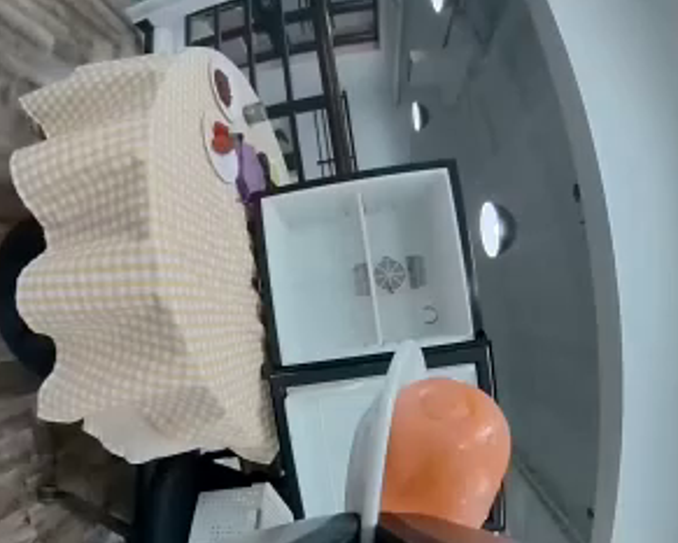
1. Let me know the depth of the carrot at x=441, y=453. (Unit: cm)
10.3 centimetres, roughly.
2. need distance the surface at x=562, y=66 to the carrot at x=441, y=453
(Unit: cm)
Best guess: 202.8 centimetres.
3. The surface at x=252, y=474 is how far from the camera? (Unit: cm)
81.2 centimetres.
4. Of the surface at x=562, y=66 and the surface at x=166, y=327, is the latter farther from the camera? (yes/no)
no
5. Between the surface at x=252, y=474 and the surface at x=166, y=327, how far is it? (Unit: cm)
Looks like 59.0 centimetres.
6. Guess how far the surface at x=630, y=506 is from the lens. (Unit: cm)
Somewhere near 113.1 centimetres.
7. distance from camera to the surface at x=364, y=506? (Unit: cm)
Estimated at 9.0 centimetres.
8. Find the depth of the surface at x=625, y=464. (Unit: cm)
I'd say 116.2 centimetres.
